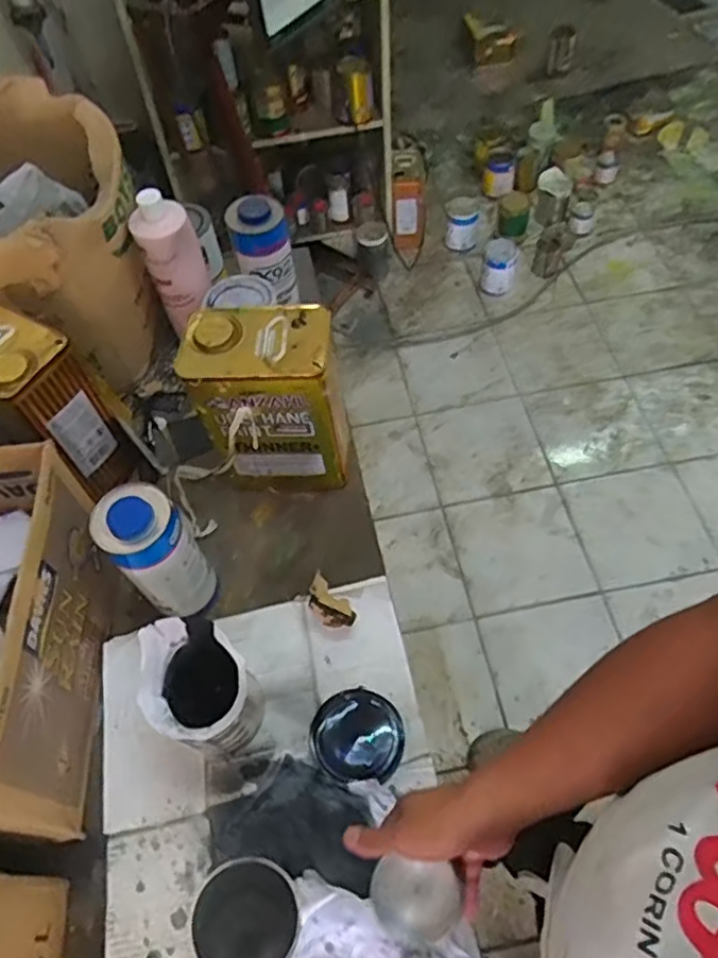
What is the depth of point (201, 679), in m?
0.652
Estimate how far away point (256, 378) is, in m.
0.769
